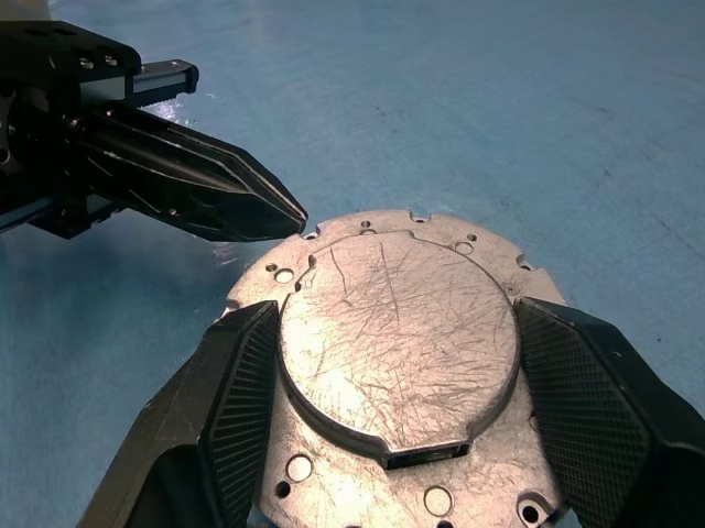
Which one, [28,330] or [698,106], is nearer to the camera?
[28,330]

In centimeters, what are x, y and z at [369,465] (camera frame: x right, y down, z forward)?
(0.4, 3.9, 8.3)

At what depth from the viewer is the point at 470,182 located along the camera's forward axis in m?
0.202

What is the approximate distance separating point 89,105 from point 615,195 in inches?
8.03

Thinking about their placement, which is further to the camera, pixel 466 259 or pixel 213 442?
pixel 466 259

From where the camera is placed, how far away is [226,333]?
0.083 metres

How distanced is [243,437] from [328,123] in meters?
0.198

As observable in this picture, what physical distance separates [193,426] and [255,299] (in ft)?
0.166

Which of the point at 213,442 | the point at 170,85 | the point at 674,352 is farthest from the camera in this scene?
the point at 170,85

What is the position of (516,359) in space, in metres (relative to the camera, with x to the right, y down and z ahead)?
(0.036, 0.020, 0.092)

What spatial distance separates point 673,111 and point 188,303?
0.258 m

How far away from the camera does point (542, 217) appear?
18.4cm

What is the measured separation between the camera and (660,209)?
181 mm

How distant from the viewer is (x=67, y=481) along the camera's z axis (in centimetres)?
12.4

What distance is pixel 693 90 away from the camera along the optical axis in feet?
0.781

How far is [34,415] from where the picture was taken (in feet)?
0.454

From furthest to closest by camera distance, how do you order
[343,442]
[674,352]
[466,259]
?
[674,352]
[466,259]
[343,442]

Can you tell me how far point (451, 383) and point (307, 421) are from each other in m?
0.030

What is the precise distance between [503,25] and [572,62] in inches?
2.61

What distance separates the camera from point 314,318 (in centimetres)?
10.1

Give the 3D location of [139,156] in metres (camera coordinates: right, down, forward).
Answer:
(-0.059, -0.031, 0.123)

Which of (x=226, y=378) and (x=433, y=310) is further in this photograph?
(x=433, y=310)

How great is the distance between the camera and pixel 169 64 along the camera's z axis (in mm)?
170
